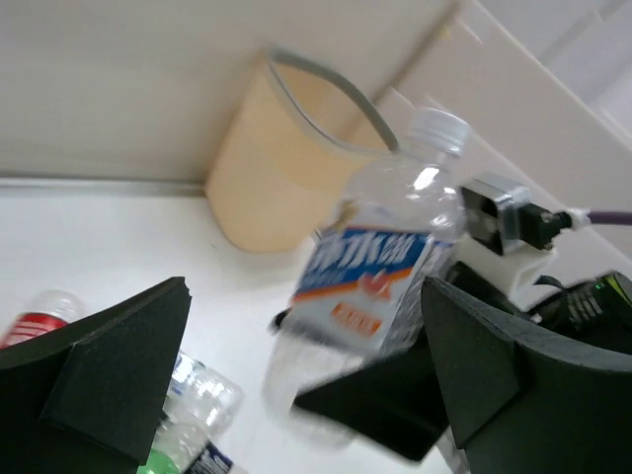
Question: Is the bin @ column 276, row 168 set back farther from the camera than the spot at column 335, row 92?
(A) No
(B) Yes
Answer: (A) No

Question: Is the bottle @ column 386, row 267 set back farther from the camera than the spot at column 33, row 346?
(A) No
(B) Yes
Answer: (B) Yes

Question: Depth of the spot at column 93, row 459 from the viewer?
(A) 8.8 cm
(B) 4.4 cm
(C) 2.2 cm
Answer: (A) 8.8 cm

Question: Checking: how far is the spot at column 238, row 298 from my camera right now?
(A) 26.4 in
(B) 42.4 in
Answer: (A) 26.4 in

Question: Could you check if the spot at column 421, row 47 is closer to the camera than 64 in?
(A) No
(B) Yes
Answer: (B) Yes

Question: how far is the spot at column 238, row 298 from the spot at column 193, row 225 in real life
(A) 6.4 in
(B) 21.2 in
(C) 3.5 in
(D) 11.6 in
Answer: (A) 6.4 in

